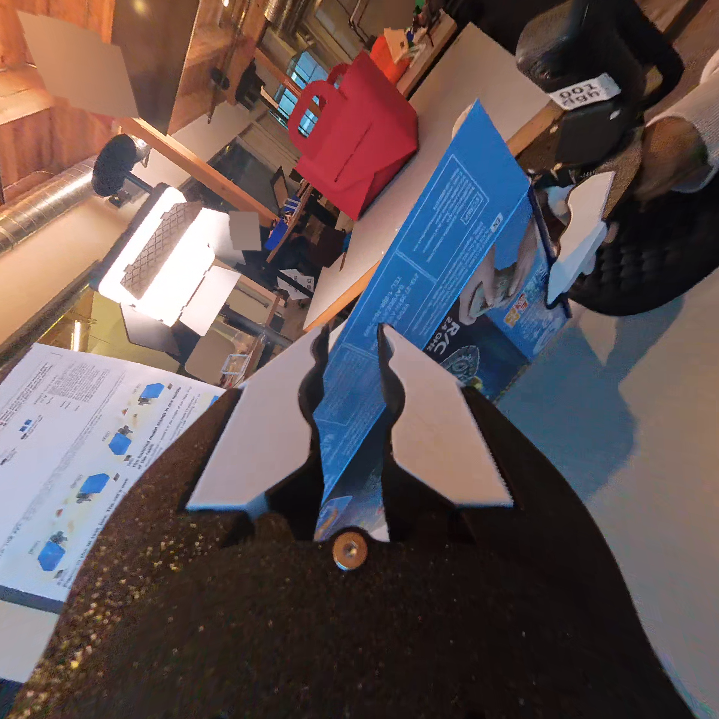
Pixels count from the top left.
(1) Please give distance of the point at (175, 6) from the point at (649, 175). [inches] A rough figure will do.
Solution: 174
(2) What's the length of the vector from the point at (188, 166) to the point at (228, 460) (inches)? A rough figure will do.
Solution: 192
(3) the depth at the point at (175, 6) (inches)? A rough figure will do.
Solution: 109
